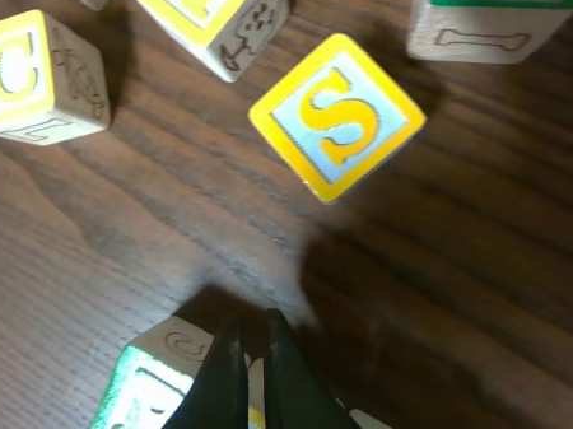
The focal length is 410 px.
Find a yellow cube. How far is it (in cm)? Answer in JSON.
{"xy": [336, 116], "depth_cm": 9.6}
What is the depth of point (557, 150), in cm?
11.1
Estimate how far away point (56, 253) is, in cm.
14.5
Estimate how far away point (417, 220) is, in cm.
11.8
